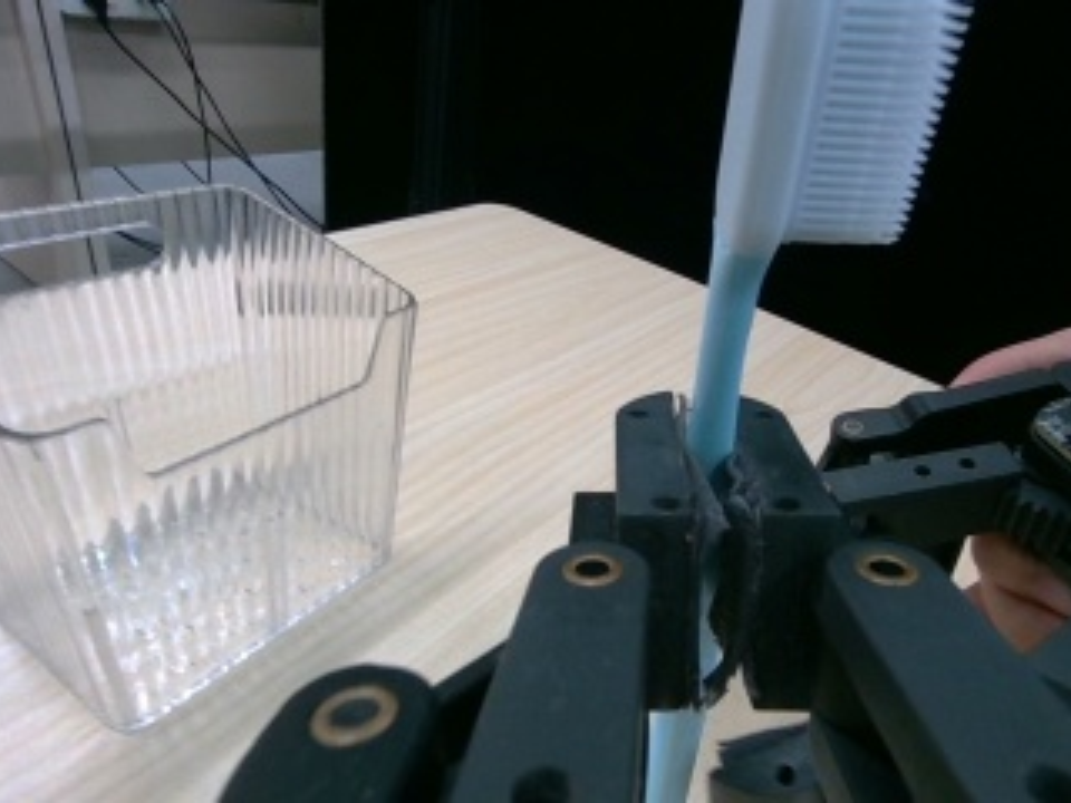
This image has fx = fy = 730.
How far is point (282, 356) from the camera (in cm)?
26.0
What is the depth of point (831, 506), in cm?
7.9
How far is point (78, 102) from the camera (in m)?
1.195
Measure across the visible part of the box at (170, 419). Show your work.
Real size ≈ 15.6 cm
Edges: (170, 192), (170, 710)
Apparent size = 710 − 192 = 518 px
